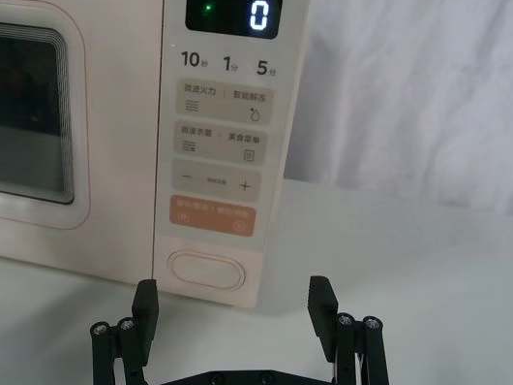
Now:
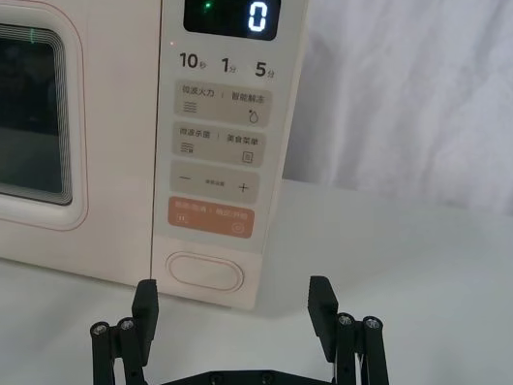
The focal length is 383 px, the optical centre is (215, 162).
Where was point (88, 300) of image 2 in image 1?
[90, 298]
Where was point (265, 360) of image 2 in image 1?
[267, 358]
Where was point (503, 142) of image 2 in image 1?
[505, 141]
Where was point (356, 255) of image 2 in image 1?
[357, 254]
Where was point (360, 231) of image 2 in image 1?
[361, 230]
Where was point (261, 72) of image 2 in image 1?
[263, 70]
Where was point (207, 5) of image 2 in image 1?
[209, 4]
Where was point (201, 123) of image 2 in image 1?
[203, 122]
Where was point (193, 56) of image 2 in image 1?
[194, 55]
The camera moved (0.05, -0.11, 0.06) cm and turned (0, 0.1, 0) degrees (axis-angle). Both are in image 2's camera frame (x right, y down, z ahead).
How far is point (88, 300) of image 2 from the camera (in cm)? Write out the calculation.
In image 1: (90, 298)
Lens distortion: small
With the camera's turn undone = (90, 298) rotated by (0, -0.1, 0) degrees = (89, 298)
Shift in y = 298 - 300 = -2 px, too small to triangulate
Depth by eye ≈ 29.6 cm
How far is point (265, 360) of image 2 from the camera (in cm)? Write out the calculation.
In image 1: (267, 358)
Lens distortion: small
With the camera's turn undone = (267, 358) rotated by (0, -0.1, 0) degrees = (266, 358)
Shift in y = 358 - 360 = -2 px, too small to triangulate
Depth by eye ≈ 26.7 cm
